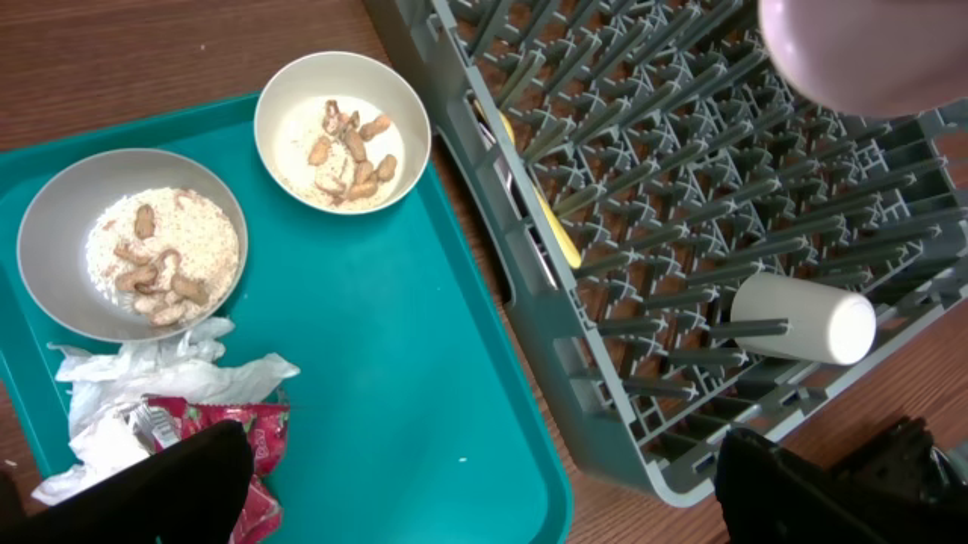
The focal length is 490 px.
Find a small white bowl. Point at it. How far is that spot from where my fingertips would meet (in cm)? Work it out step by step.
Where the fingertips would meet: at (480, 447), depth ≈ 9.5 cm
Small white bowl: at (330, 74), depth ≈ 36.2 cm
Ahead = object depth - fingertip depth = 36.2 - 9.5 = 26.7 cm
Right of the fingertips ≈ -11.4 cm
Down from the fingertips ≈ -18.1 cm
Distance = sqrt(ahead^2 + right^2 + down^2) = sqrt(26.7^2 + (-11.4)^2 + (-18.1)^2) = 34.2 cm
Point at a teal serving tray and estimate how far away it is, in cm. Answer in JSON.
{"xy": [421, 463], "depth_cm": 36.8}
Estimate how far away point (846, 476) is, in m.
0.46
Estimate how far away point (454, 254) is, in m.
0.40
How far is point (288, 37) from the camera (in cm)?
39.1
